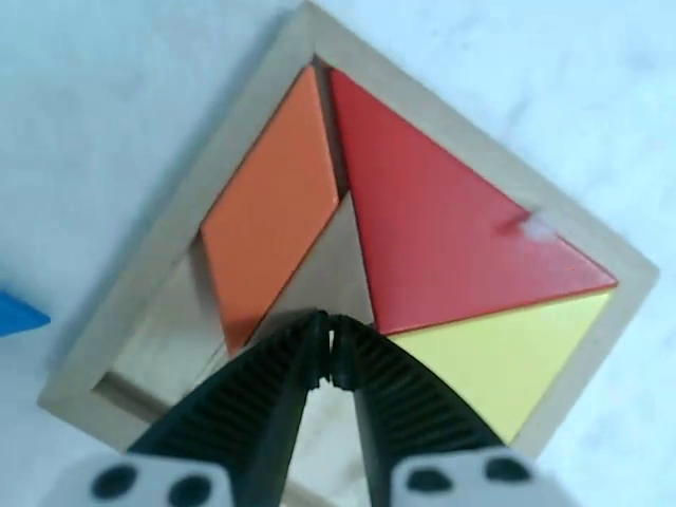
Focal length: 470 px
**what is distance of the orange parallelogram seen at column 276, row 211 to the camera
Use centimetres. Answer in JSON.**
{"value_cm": 11.4}

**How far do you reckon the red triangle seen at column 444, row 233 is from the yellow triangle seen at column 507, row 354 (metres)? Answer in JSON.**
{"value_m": 0.037}

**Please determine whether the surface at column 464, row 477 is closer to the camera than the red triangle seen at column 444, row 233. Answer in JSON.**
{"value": true}

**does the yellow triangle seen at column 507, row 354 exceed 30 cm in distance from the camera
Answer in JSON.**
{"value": false}

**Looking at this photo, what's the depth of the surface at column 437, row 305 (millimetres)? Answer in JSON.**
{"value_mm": 122}

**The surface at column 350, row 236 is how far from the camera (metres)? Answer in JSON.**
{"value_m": 0.117}

